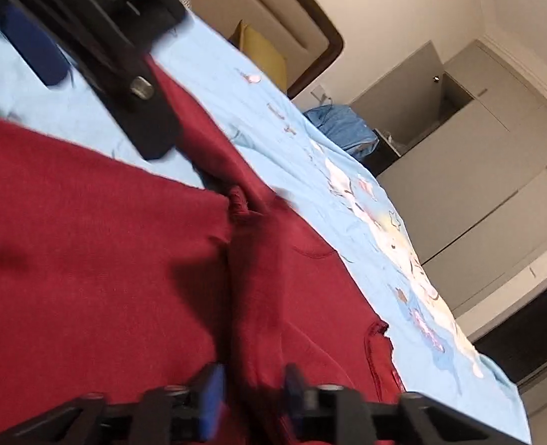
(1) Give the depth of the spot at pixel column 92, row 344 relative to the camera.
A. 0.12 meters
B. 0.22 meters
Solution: A
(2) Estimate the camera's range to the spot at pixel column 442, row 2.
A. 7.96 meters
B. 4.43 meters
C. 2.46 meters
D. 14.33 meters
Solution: C
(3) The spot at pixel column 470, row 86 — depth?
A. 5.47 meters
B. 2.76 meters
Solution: B
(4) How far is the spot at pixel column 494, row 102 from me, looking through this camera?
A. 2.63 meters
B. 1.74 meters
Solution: A
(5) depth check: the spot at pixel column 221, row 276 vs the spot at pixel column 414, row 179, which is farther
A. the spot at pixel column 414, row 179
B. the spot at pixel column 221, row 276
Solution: A
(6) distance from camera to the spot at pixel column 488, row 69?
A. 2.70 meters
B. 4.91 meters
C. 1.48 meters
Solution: A
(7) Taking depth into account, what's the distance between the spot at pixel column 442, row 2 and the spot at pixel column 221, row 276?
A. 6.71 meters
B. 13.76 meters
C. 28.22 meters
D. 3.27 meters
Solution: D
